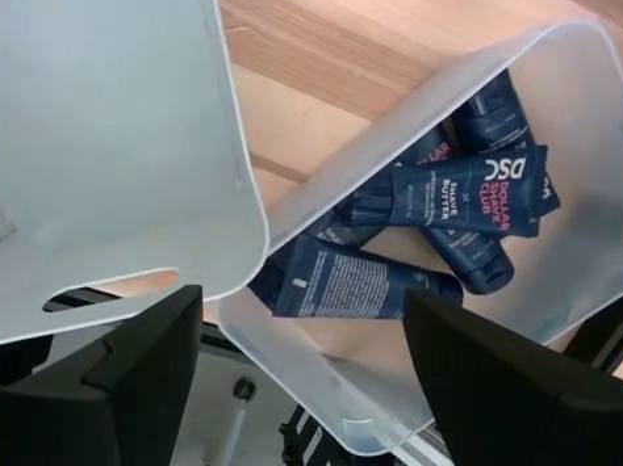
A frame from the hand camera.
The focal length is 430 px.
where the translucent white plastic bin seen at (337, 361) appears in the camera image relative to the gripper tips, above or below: below
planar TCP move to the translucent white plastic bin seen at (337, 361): right: 3.6 cm, then down: 11.7 cm
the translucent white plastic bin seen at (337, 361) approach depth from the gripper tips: 12.9 cm
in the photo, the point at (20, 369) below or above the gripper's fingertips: below
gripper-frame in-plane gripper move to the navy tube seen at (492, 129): right: 9.8 cm, then up: 3.1 cm
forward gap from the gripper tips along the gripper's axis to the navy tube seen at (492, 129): 11.0 cm
